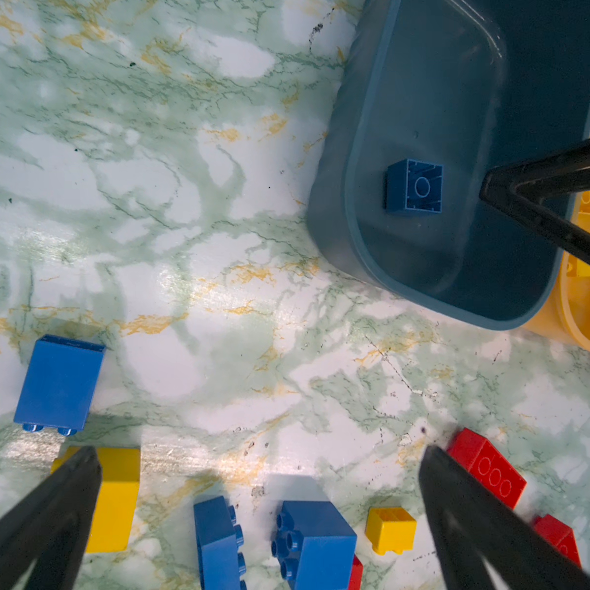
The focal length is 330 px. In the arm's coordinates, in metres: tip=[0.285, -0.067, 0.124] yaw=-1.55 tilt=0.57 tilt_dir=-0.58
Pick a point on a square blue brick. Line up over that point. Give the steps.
Square blue brick: at (412, 179)
Going straight down, the gripper lands at: (189, 363)
Error right in the image ≈ 0.151 m
Error up in the image ≈ 0.113 m
Image right, in the arm's axes = (cos(yaw), sin(yaw)) = (cos(-1.55), sin(-1.55)) = (0.021, -1.000)
Image up, in the arm's axes = (-sin(yaw), cos(yaw)) = (1.000, 0.021)
Move = error right * image right + error up * image up = 0.151 * (0.021, -1.000) + 0.113 * (1.000, 0.021) = (0.116, -0.149) m
New position = tip + move = (0.285, -0.067) + (0.116, -0.149) = (0.401, -0.216) m
Distance to move = sqrt(0.116^2 + (-0.149)^2) = 0.189 m
Already lined up (within 0.02 m)? 0.189 >= 0.02, so no
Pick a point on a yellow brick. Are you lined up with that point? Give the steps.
Yellow brick: at (390, 527)
Going straight down, the gripper lands at: (189, 363)
Error right in the image ≈ 0.139 m
Error up in the image ≈ -0.120 m
Image right, in the arm's axes = (cos(yaw), sin(yaw)) = (cos(-1.55), sin(-1.55)) = (0.021, -1.000)
Image up, in the arm's axes = (-sin(yaw), cos(yaw)) = (1.000, 0.021)
Move = error right * image right + error up * image up = 0.139 * (0.021, -1.000) + (-0.120) * (1.000, 0.021) = (-0.117, -0.142) m
New position = tip + move = (0.285, -0.067) + (-0.117, -0.142) = (0.168, -0.209) m
Distance to move = sqrt((-0.117)^2 + (-0.142)^2) = 0.184 m
Lined up (within 0.02 m)? 0.184 >= 0.02, so no
